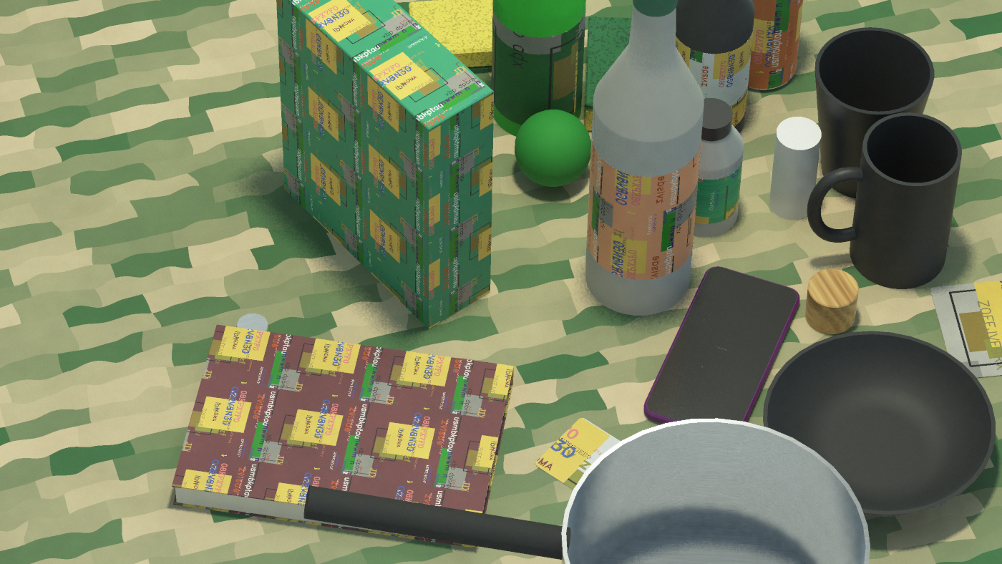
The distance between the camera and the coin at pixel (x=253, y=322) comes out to 2.77 m.
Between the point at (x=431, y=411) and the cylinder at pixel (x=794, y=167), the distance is 0.33 m.
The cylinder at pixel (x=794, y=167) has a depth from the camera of 2.80 m.
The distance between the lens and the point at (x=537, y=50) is 2.82 m.
